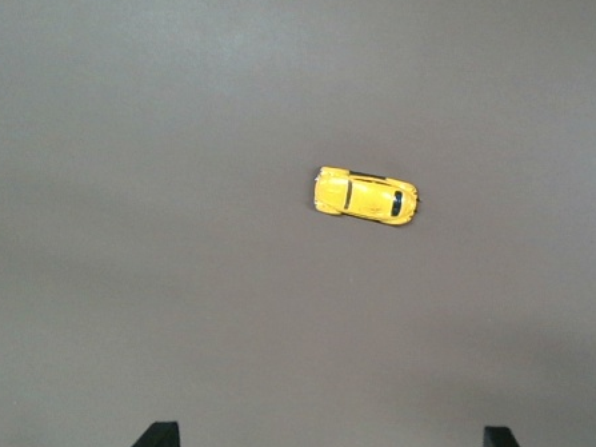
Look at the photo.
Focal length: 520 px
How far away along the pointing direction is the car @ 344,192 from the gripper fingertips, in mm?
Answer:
376 mm more.
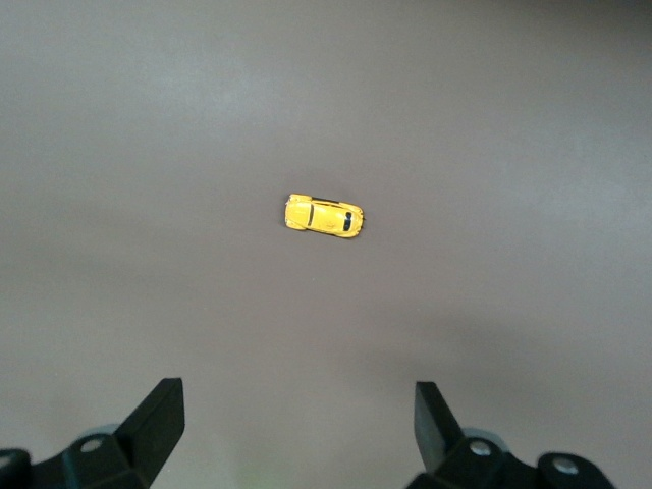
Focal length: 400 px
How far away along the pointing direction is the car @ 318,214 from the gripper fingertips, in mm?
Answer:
377 mm more.
